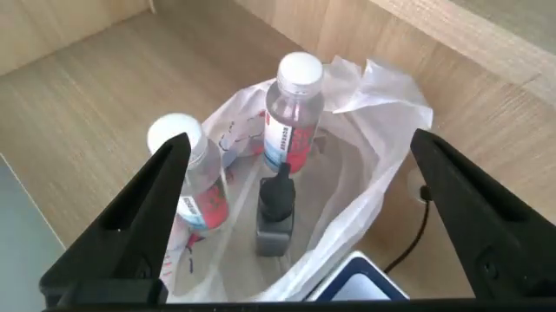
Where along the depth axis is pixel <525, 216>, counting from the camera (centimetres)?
Around 7.5 centimetres.
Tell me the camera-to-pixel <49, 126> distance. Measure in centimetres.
Around 39.3 centimetres.
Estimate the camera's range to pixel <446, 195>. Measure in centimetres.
Around 9.7 centimetres.
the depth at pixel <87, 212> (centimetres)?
Around 33.7 centimetres.
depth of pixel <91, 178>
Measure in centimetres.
Around 35.8 centimetres.
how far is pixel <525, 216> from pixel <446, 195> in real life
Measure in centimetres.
Around 2.4 centimetres.
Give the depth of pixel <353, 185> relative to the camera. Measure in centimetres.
Around 40.6 centimetres.
